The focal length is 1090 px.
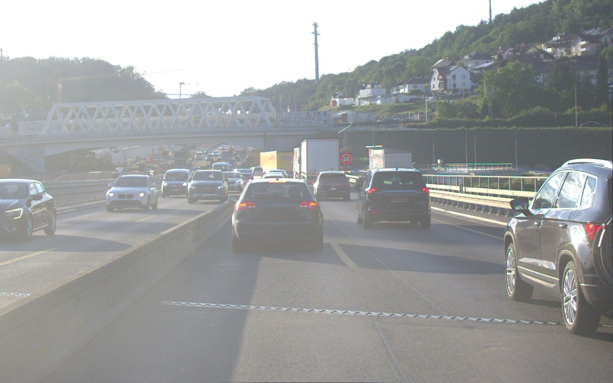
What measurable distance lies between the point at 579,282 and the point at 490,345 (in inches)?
39.8

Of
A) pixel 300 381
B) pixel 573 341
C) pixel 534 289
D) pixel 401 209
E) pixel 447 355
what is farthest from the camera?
pixel 401 209

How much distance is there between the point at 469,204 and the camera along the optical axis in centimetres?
4337

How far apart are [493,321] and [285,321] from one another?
83.6 inches

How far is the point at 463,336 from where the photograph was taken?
1004 centimetres

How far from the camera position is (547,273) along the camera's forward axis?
36.0 ft

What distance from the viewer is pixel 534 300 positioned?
11800mm

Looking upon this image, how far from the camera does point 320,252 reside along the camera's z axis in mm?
20329

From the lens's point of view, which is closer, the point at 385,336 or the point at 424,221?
the point at 385,336

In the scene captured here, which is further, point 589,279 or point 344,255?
point 344,255

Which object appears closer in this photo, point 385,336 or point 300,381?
point 300,381

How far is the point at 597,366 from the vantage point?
847 cm

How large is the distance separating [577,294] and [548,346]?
775 millimetres

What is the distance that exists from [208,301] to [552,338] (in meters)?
4.61

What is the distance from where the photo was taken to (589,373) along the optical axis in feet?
27.4

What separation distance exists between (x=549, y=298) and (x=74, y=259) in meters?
10.1

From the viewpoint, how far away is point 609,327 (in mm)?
9031

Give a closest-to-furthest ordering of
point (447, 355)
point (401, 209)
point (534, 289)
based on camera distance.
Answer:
point (447, 355) → point (534, 289) → point (401, 209)

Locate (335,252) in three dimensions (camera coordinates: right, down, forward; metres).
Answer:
(0.57, 1.20, 20.32)

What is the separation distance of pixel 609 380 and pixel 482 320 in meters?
3.04

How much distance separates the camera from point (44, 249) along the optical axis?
22.1 metres

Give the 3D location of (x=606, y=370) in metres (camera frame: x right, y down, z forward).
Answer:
(2.31, 1.39, 8.38)

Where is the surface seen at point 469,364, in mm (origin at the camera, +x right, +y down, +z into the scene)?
(1294, 1383, 8588)
